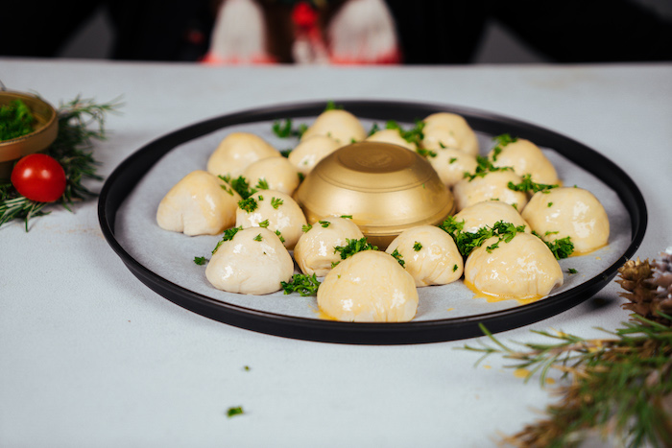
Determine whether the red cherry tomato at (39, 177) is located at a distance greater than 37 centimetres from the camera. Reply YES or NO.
YES
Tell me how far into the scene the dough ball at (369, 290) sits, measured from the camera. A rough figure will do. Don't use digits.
fifty-one centimetres
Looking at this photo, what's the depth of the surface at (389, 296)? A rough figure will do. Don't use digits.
fifty-one centimetres
